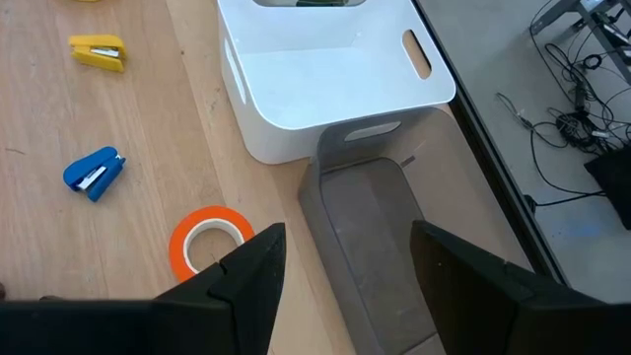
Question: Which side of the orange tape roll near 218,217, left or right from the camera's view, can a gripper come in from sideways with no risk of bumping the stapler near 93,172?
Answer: right

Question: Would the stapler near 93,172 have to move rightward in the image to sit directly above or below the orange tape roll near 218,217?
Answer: yes

